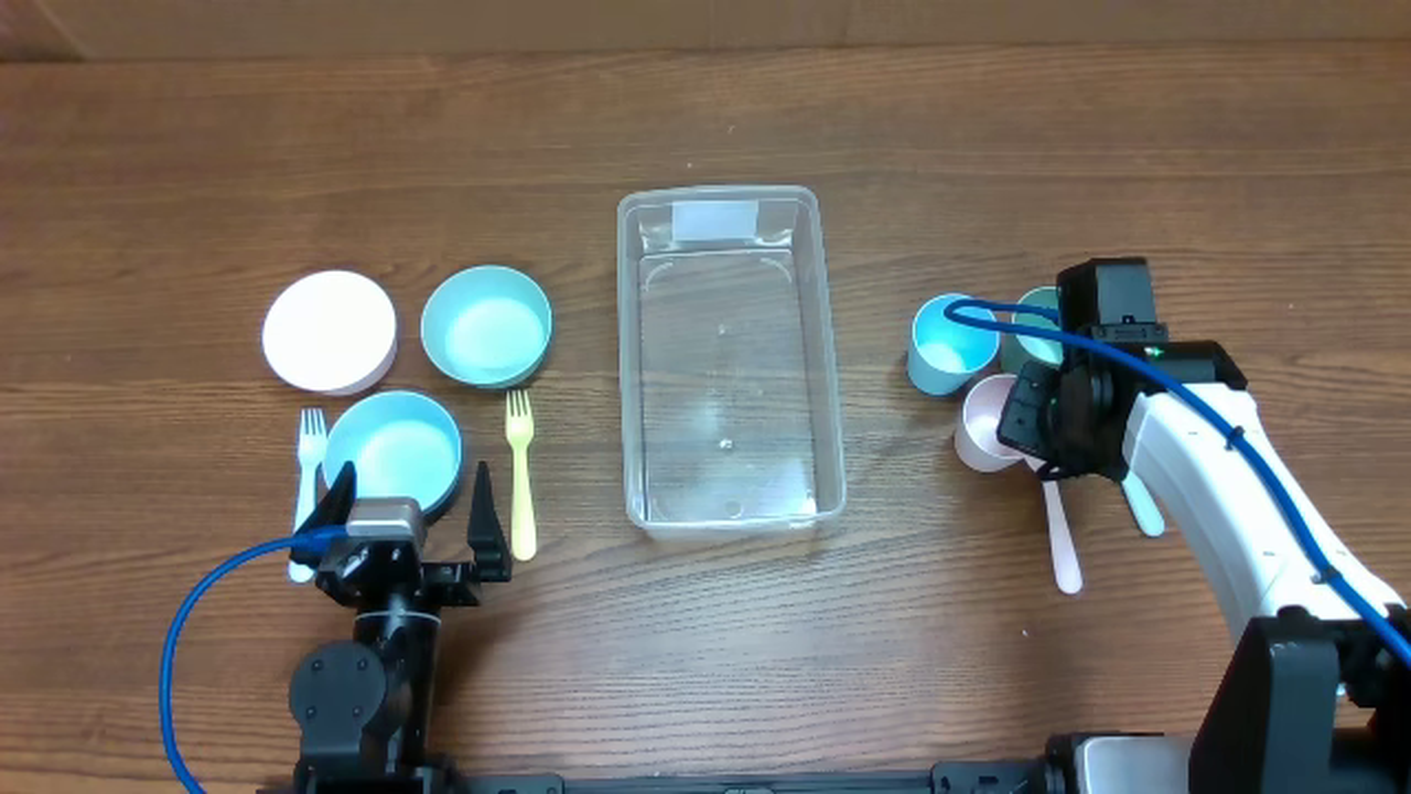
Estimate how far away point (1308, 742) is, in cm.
42.7
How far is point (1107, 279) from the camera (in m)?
0.673
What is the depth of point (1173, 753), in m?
0.558
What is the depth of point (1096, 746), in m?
0.663
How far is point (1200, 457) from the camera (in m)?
0.536
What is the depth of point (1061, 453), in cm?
77.5
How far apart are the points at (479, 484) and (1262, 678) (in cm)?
50.6
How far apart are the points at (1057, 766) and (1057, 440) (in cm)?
23.2
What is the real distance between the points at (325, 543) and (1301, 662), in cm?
59.1
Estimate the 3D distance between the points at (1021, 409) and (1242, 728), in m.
0.366
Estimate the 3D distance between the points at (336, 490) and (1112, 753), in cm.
55.7
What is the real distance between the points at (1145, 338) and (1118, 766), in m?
0.275
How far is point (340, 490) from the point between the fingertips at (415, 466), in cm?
5.6
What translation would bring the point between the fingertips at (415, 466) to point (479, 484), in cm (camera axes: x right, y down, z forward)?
5.3, 1.1, -2.3
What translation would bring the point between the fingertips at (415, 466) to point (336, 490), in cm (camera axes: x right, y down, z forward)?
-4.9, 1.6, -2.8
